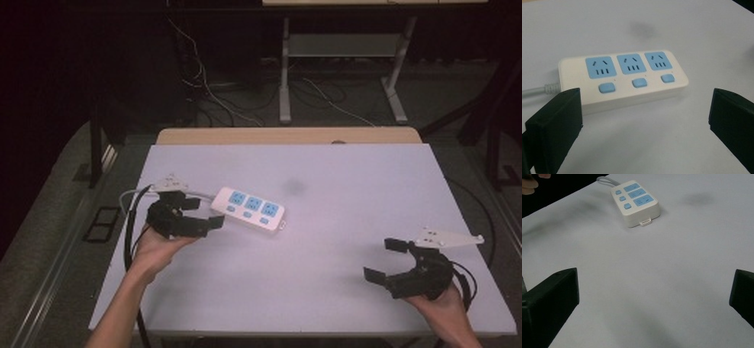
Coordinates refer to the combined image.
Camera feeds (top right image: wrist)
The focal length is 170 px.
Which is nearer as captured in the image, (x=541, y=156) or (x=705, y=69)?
(x=541, y=156)

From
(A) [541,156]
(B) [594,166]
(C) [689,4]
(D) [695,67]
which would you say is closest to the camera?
(A) [541,156]

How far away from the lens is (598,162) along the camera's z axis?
0.582 ft

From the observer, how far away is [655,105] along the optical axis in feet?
0.774

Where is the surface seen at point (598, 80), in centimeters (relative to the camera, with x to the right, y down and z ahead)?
(-4.9, -0.8, 19.9)

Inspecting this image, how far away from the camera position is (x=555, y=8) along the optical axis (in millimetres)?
305

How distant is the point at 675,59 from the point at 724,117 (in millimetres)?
180

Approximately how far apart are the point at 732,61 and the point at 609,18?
261mm

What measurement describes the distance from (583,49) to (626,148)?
16.8cm

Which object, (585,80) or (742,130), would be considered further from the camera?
(585,80)

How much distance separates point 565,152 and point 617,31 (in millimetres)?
268

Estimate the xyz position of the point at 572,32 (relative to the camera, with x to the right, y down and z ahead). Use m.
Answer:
(-0.112, -0.094, 0.279)

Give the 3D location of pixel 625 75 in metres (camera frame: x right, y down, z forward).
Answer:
(-0.016, -0.014, 0.213)

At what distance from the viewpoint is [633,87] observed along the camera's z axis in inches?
8.15

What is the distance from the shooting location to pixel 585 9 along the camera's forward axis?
32.3cm

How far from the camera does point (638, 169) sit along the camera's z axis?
18.4 cm

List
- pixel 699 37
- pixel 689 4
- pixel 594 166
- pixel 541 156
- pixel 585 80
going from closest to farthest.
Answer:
pixel 541 156 → pixel 594 166 → pixel 585 80 → pixel 699 37 → pixel 689 4

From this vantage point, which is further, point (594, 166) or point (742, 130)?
point (594, 166)

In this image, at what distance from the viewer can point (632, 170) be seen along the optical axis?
0.181 metres

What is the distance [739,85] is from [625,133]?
227mm

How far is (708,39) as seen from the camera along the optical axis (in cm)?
36.4

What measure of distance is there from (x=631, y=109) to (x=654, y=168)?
0.076 meters

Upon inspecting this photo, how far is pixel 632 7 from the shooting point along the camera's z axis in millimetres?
366
